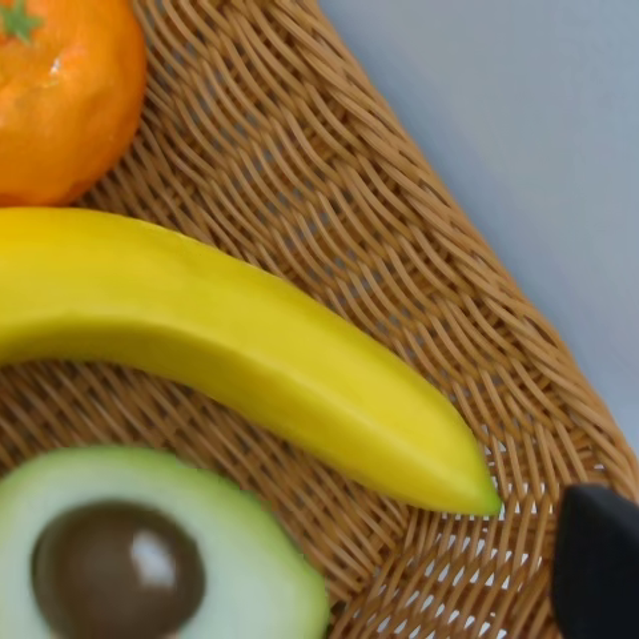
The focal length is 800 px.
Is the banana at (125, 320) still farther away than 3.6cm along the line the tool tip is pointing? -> Yes.
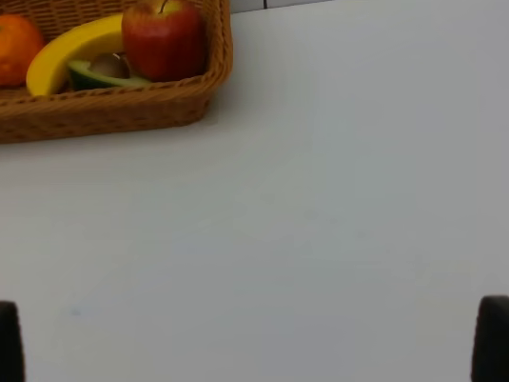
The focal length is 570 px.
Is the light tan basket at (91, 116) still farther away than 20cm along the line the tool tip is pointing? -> Yes.
